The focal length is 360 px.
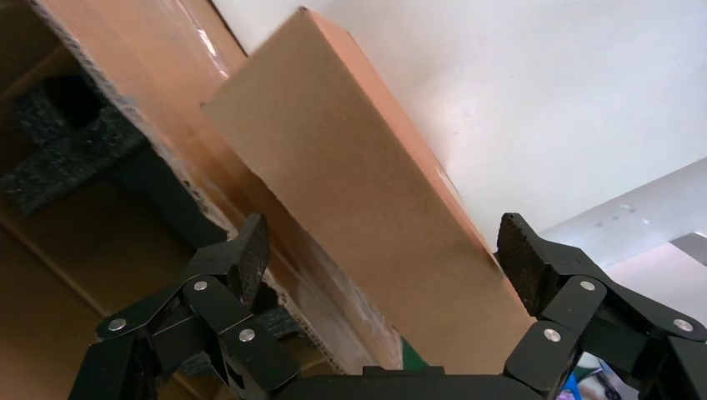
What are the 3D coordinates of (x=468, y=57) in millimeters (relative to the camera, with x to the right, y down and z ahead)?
(118, -154, 377)

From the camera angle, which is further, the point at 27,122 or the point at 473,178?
the point at 473,178

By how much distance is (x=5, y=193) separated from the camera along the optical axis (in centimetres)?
35.1

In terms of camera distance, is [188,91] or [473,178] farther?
[473,178]

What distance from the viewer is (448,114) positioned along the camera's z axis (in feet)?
1.321

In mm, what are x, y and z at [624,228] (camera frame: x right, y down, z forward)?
(632, 57, 843)

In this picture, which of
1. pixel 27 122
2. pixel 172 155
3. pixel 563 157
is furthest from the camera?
pixel 563 157

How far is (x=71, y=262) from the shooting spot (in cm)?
38.7

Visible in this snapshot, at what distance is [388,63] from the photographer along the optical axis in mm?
383

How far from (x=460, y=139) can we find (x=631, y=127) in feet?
0.617

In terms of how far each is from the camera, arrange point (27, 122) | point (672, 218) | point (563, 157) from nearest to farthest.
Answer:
point (27, 122), point (563, 157), point (672, 218)

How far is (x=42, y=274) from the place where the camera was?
36.2 centimetres

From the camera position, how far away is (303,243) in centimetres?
26.2

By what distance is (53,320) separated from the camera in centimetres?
35.6

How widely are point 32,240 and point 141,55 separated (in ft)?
0.962

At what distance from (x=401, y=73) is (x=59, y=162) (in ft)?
1.121

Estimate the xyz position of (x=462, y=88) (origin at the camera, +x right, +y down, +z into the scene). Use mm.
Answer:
(116, -125, 391)

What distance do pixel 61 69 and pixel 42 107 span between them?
0.125 ft

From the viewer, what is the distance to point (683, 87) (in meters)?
0.380

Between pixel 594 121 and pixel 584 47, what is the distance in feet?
0.270

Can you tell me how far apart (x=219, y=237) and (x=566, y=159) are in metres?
0.449

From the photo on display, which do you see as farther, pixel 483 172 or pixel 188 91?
pixel 483 172

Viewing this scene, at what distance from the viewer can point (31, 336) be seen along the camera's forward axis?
338 mm
